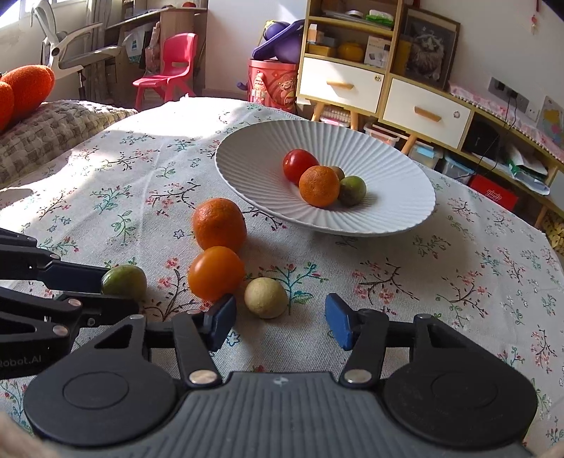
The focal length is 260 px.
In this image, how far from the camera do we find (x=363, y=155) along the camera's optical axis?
0.285 m

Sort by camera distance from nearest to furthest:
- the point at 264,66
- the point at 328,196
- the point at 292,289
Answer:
1. the point at 292,289
2. the point at 328,196
3. the point at 264,66

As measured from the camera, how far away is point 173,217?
21.4cm

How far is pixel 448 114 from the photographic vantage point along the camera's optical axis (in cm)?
82.2

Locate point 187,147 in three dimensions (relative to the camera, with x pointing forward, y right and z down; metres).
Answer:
(0.309, -0.119, -0.119)

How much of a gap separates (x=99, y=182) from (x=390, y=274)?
1.020ft

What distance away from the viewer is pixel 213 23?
3.950 feet

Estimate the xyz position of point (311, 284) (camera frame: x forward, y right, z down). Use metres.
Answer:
(0.177, 0.021, 0.030)

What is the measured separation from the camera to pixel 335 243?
20.9 centimetres

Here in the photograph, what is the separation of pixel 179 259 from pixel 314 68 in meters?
1.107

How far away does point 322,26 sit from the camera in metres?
0.876

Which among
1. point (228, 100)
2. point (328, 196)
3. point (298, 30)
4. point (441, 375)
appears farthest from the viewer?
point (298, 30)

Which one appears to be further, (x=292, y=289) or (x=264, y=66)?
(x=264, y=66)

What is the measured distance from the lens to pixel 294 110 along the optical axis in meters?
1.255

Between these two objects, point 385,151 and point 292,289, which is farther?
point 385,151

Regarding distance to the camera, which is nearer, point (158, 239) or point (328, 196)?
point (158, 239)

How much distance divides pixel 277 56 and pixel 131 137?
105.5 centimetres

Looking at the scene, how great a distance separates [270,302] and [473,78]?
1.425m

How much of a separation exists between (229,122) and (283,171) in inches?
7.17

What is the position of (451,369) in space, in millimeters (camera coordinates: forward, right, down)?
(51, 44, 34)

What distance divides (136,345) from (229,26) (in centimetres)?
176.7

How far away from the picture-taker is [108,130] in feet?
1.094

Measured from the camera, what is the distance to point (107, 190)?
0.234 meters
